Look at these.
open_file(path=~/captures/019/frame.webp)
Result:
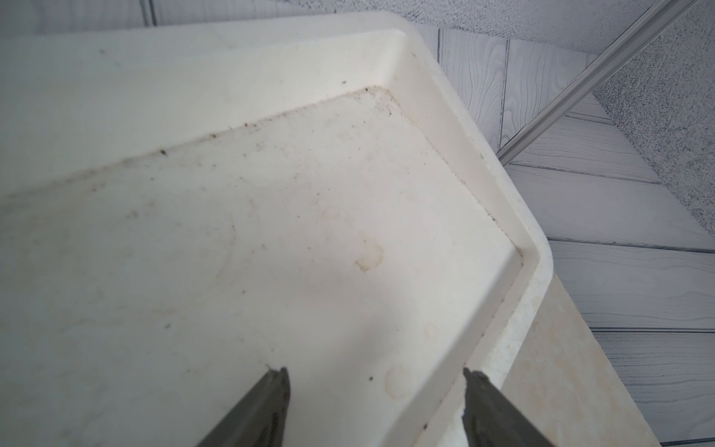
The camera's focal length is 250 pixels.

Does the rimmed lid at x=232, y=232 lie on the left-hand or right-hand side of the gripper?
left
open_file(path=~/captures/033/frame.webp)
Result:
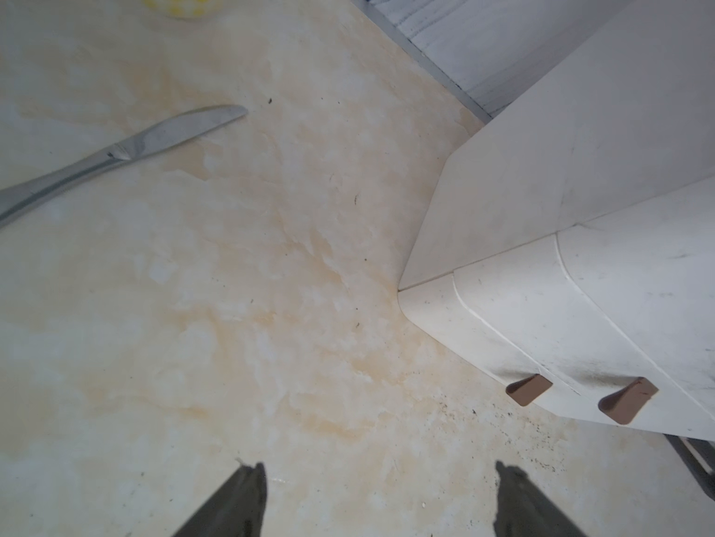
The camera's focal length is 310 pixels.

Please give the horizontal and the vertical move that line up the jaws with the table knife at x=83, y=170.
Go 7.0 in to the left and 2.6 in up.
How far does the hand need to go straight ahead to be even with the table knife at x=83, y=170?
5.7 in.
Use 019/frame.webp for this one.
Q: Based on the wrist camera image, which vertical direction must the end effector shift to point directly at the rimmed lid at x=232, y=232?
Go up.
